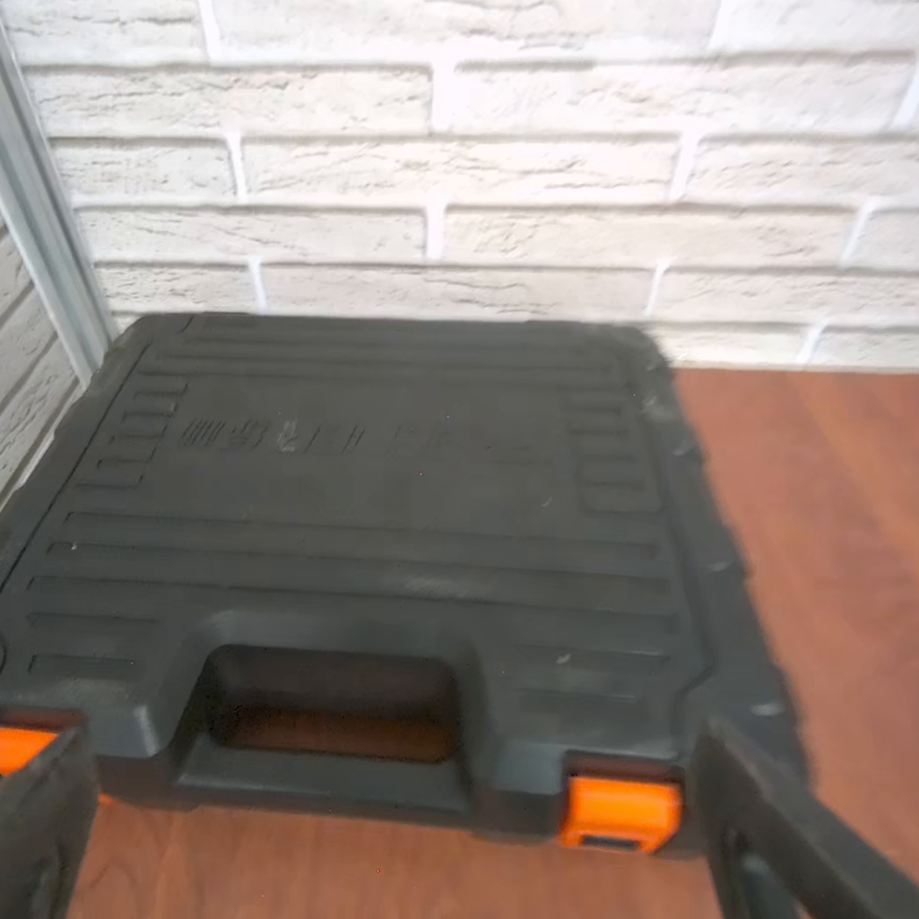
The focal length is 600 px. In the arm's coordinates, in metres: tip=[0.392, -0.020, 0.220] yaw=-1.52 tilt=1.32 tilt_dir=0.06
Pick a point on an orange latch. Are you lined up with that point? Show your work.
Orange latch: at (619, 813)
Spot straight below the gripper: below the picture
Gap right in the picture ≈ 0.076 m
Gap up in the picture ≈ 0.034 m
Picture right, in the arm's axes = (cos(yaw), sin(yaw)) = (cos(-1.52), sin(-1.52)) = (0.051, -0.999)
Picture up, in the arm's axes = (-sin(yaw), cos(yaw)) = (0.999, 0.051)
Move = gap right × picture right + gap up × picture up = 0.076 × (0.051, -0.999) + 0.034 × (0.999, 0.051) = (0.038, -0.074) m
Target = tip + move = (0.392, -0.020) + (0.038, -0.074) = (0.430, -0.094) m
Distance to move = √(0.038² + (-0.074)²) = 0.083 m
Lined up (within 0.02 m)? 0.083 ≥ 0.02, so no
